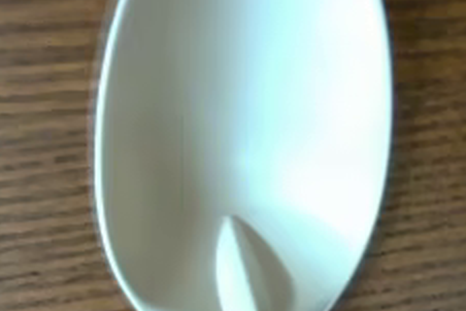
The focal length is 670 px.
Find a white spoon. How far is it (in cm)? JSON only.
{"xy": [242, 120], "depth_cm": 9.0}
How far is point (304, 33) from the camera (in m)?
0.09
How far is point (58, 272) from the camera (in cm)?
9.4
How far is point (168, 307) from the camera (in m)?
0.09
